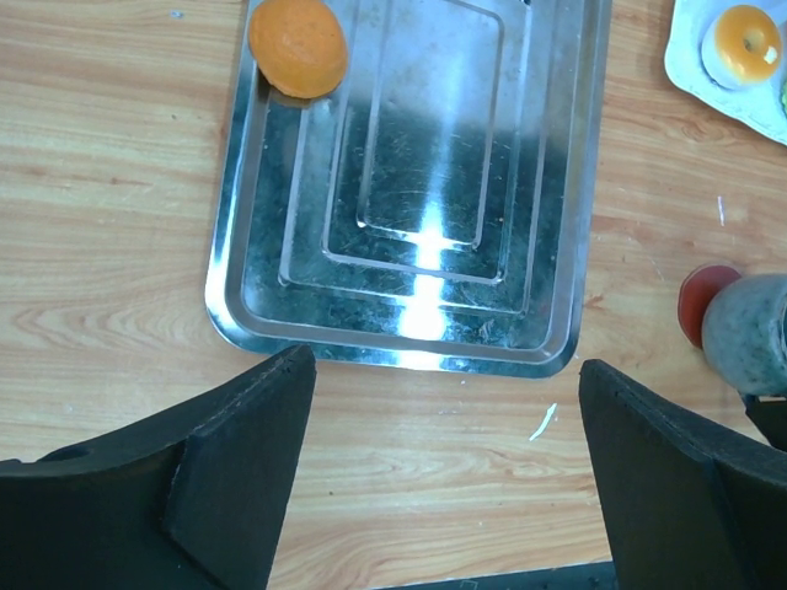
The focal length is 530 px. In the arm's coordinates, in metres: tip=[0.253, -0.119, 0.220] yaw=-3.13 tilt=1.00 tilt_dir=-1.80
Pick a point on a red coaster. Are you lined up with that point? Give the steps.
Red coaster: at (712, 277)
Spot straight below the gripper: (335, 352)
Error right in the picture ≈ 0.321 m
Error up in the picture ≈ 0.070 m
Picture right, in the arm's axes = (cos(yaw), sin(yaw)) = (cos(-3.13), sin(-3.13)) = (-1.000, -0.012)
Picture up, in the arm's axes = (-sin(yaw), cos(yaw)) = (0.012, -1.000)
Move = error right × picture right + error up × picture up = 0.321 × (-1.000, -0.012) + 0.070 × (0.012, -1.000) = (-0.320, -0.074) m
Goal = tip + move = (0.253, -0.119) + (-0.320, -0.074) = (-0.067, -0.193) m
Length of the move = √((-0.320)² + (-0.074)²) = 0.328 m
Lined up (within 0.02 m)? 0.328 ≥ 0.02, so no
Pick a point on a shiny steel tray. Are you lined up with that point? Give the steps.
Shiny steel tray: at (401, 246)
Spot straight below the gripper: (335, 352)
Error right in the picture ≈ 0.042 m
Error up in the picture ≈ 0.073 m
Picture right, in the arm's axes = (cos(yaw), sin(yaw)) = (cos(-3.13), sin(-3.13)) = (-1.000, -0.012)
Picture up, in the arm's axes = (-sin(yaw), cos(yaw)) = (0.012, -1.000)
Move = error right × picture right + error up × picture up = 0.042 × (-1.000, -0.012) + 0.073 × (0.012, -1.000) = (-0.041, -0.074) m
Goal = tip + move = (0.253, -0.119) + (-0.041, -0.074) = (0.212, -0.193) m
Length of the move = √((-0.041)² + (-0.074)²) = 0.085 m
Lined up (within 0.02 m)? 0.085 ≥ 0.02, so no
